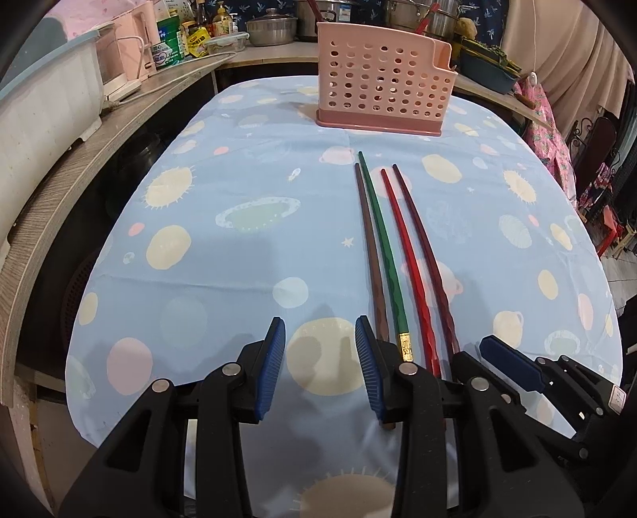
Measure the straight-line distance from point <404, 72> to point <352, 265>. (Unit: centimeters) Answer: 25.0 cm
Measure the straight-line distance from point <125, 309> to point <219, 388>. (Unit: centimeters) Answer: 15.9 cm
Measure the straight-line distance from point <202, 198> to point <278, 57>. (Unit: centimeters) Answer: 51.6 cm
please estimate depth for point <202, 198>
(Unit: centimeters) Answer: 22.1 cm
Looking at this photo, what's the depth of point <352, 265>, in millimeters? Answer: 183 mm
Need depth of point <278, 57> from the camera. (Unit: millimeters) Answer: 466 mm
